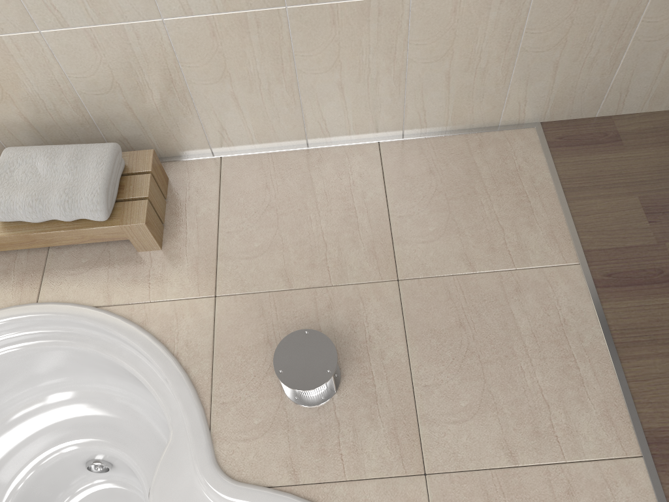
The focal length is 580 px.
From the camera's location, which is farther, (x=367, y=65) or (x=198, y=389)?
(x=367, y=65)

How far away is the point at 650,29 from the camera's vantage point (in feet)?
5.04

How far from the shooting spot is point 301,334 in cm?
137

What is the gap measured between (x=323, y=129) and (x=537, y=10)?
672mm

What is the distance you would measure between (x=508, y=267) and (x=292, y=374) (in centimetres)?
67

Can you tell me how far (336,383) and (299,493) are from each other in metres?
0.27

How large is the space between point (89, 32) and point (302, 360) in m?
0.96

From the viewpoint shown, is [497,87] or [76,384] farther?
[76,384]

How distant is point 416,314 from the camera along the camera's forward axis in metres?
1.52

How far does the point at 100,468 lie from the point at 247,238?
36.7 inches

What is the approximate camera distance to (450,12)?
4.75ft

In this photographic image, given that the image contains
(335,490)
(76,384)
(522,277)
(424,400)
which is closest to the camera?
(335,490)

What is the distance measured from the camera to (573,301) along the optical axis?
1.51 meters

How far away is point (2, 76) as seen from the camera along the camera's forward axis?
152cm

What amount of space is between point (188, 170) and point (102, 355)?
608 mm

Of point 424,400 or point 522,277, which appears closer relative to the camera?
point 424,400

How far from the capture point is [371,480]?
132cm

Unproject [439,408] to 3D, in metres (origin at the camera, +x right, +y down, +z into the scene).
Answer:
(0.25, 0.38, 1.39)

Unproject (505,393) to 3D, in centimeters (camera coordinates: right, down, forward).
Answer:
(41, 34, 140)

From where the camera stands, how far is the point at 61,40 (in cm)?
144

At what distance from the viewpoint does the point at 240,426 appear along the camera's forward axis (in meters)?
1.40

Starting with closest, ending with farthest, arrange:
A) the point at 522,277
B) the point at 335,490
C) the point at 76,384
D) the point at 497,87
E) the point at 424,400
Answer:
the point at 335,490 → the point at 424,400 → the point at 522,277 → the point at 497,87 → the point at 76,384

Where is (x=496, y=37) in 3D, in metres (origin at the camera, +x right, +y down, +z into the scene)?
(0.43, -0.56, 1.52)
